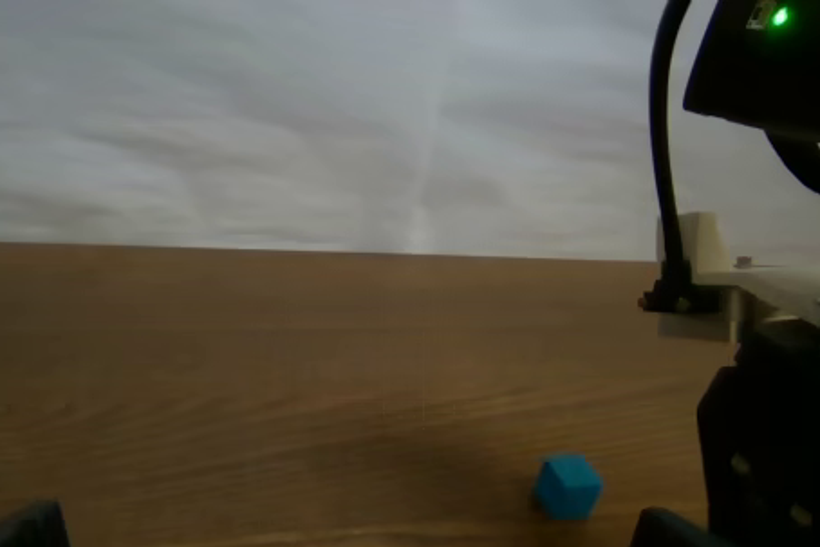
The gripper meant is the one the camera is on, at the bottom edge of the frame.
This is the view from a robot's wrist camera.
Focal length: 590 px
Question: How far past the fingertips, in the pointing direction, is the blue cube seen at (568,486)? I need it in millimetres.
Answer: 197 mm

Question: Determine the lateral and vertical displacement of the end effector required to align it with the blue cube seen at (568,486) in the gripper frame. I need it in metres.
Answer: 0.126 m to the right / 0.161 m down

